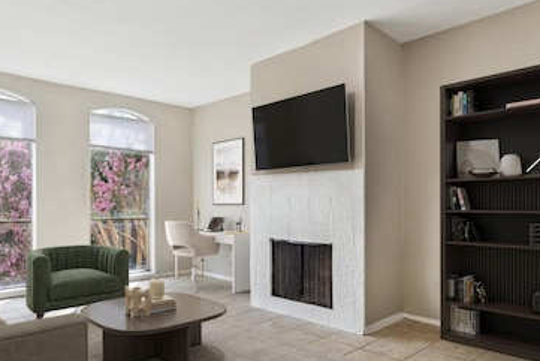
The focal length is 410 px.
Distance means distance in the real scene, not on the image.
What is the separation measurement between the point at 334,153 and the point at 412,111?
3.30 feet

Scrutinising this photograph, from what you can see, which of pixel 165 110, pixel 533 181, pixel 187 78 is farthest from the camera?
pixel 165 110

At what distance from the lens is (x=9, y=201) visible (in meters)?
4.90

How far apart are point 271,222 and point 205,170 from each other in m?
2.53

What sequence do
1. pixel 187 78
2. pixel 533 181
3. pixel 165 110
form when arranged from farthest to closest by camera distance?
pixel 165 110, pixel 187 78, pixel 533 181

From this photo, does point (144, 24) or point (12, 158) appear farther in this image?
point (12, 158)

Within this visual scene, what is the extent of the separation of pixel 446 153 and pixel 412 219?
2.64ft

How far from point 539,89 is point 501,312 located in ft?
5.96

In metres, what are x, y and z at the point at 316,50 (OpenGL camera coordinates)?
(0.44, 1.27, -4.25)

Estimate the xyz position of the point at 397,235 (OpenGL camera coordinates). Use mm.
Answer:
(1255, -571, -4185)

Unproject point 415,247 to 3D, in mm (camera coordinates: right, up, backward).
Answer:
(1427, -688, -4166)

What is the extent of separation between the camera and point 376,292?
385 cm

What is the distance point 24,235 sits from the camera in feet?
16.4

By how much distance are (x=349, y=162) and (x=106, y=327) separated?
99.2 inches

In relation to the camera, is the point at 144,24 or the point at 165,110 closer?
the point at 144,24

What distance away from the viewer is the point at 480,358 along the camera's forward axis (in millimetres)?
3174

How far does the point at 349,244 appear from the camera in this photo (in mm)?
3820

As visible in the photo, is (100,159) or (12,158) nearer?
(12,158)

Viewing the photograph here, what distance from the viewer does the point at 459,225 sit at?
12.2ft

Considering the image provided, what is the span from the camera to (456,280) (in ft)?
12.0

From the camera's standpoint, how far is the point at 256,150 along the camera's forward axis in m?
4.66

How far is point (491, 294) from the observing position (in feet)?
12.2

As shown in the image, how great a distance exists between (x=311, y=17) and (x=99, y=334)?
339cm
